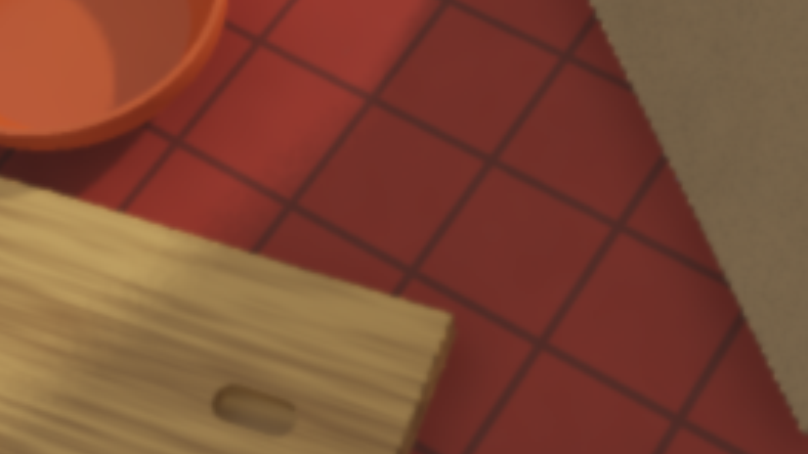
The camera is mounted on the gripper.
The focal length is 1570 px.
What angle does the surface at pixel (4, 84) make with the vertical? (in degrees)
90°
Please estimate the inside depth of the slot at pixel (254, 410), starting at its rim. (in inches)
0.2 in
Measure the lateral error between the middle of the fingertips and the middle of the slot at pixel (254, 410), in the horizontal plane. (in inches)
4.1 in
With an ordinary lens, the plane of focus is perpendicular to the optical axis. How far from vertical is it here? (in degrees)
61°
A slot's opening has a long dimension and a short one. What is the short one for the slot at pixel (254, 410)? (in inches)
0.3 in
